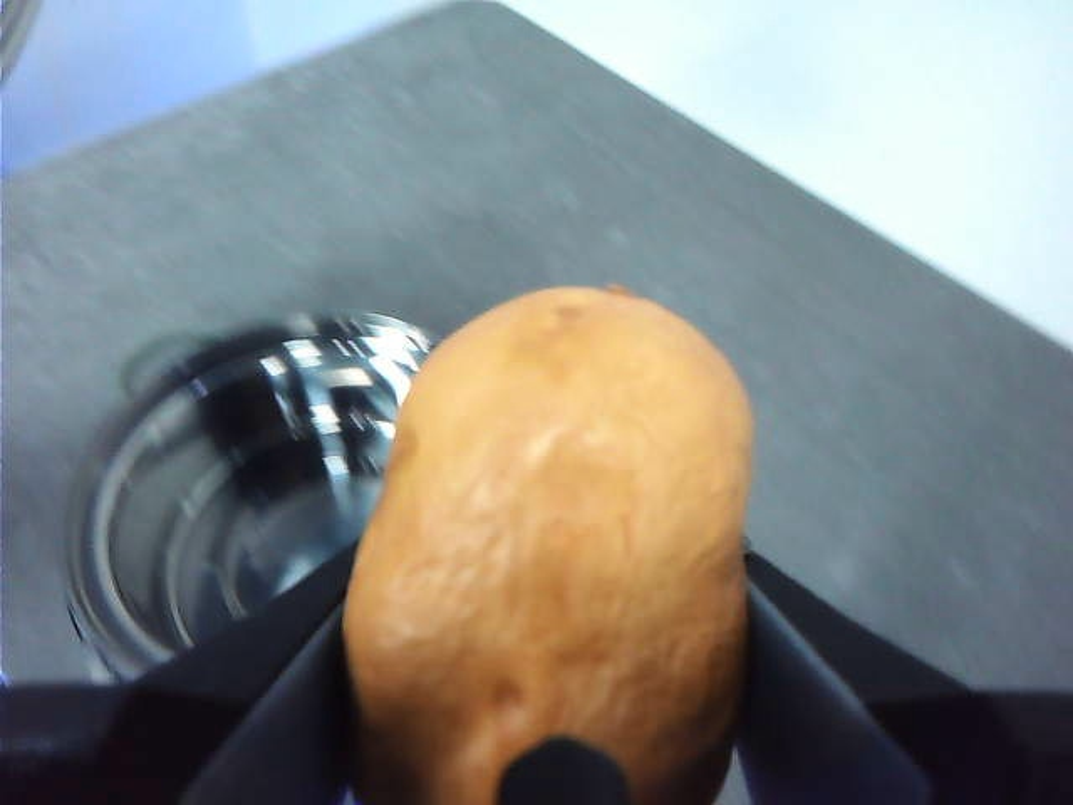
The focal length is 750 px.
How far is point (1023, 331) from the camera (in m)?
0.69
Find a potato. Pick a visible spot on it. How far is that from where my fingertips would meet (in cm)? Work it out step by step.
Where the fingertips would meet: pixel (549, 546), depth ≈ 13.4 cm
Potato: pixel (552, 552), depth ≈ 8.2 cm
Forward = object depth - fingertip depth = 8.2 - 13.4 = -5.2 cm
Right of the fingertips ≈ 0.0 cm
Down from the fingertips ≈ -0.9 cm
Total distance = √(forward² + right² + down²) = √((-5.2)² + 0.0² + (-0.9)²) = 5.3 cm
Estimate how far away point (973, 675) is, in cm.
50.7
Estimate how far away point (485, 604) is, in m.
0.08
